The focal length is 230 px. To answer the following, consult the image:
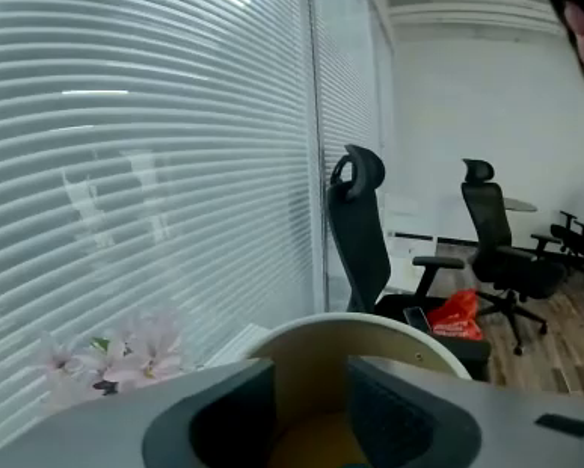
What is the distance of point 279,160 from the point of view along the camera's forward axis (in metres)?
0.59

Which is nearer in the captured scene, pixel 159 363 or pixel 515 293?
pixel 159 363

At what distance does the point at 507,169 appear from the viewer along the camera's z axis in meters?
2.09

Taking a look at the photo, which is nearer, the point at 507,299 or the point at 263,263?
the point at 263,263

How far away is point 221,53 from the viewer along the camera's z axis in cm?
38.0

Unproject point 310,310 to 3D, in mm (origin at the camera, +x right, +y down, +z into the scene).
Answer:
(66, 285, 814)

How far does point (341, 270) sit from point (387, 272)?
209 millimetres

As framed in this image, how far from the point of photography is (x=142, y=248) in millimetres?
311

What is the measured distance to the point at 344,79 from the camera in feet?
2.97

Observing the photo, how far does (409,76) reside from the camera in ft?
7.67

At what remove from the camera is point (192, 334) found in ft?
1.24

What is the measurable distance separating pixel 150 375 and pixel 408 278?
1369mm

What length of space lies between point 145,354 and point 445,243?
10.757 ft

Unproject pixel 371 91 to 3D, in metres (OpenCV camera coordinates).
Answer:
(0.514, -0.962, 1.337)

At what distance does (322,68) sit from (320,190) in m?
0.44

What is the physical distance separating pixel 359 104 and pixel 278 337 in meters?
1.27

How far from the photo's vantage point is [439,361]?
140 mm

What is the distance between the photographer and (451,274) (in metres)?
2.03

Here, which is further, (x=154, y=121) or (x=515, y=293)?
(x=515, y=293)

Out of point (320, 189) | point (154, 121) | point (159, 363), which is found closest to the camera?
point (159, 363)

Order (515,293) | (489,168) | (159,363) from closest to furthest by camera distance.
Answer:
(159,363) < (515,293) < (489,168)

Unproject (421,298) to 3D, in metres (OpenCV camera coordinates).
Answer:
(0.644, 0.314, 0.993)

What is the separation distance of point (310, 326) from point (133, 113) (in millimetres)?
362
